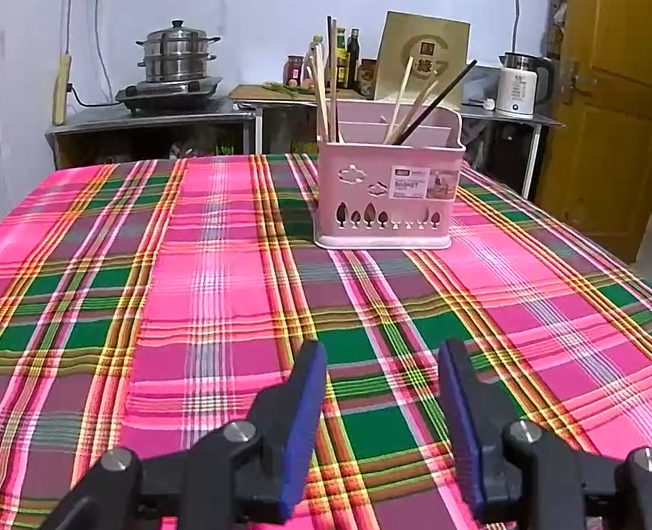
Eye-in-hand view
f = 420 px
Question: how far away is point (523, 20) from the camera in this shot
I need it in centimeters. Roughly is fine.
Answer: It's 153 centimeters away.

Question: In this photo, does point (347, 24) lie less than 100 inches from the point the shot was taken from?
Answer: yep

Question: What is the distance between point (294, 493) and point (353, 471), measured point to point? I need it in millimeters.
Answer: 149 millimeters

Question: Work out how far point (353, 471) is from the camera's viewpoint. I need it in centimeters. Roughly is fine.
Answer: Approximately 21 centimeters.

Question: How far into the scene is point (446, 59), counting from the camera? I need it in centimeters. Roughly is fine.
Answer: Roughly 120 centimeters from the viewpoint.

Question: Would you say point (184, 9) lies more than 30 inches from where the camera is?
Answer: yep

